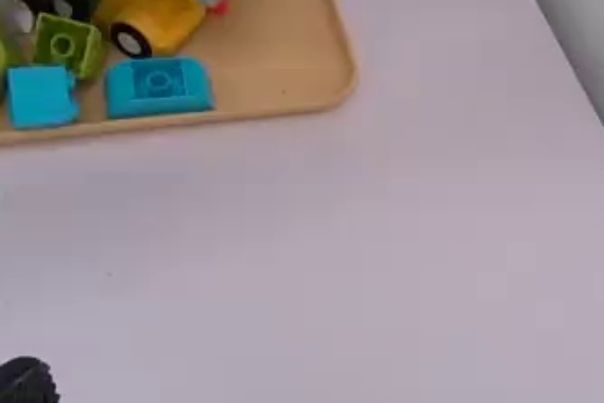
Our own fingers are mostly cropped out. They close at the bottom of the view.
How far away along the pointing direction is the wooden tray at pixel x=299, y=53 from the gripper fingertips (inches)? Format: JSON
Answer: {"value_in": 15.8}
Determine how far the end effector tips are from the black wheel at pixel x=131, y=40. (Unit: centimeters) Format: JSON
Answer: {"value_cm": 40.1}
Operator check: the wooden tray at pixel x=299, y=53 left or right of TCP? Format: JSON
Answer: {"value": "left"}
